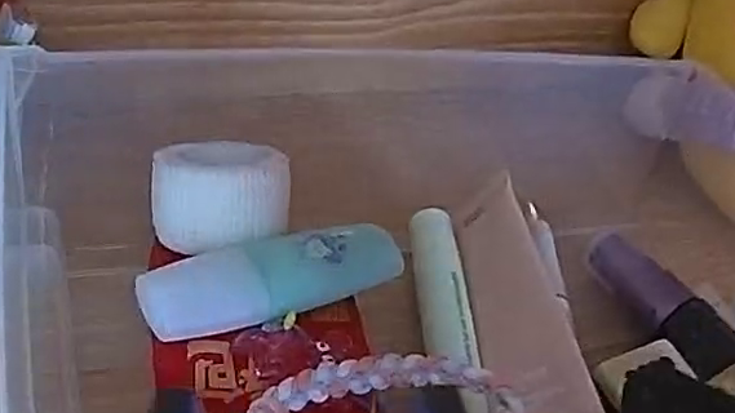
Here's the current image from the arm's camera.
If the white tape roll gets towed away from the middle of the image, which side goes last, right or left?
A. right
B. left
A. right
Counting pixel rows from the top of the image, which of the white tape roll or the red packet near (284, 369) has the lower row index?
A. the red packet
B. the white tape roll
B. the white tape roll
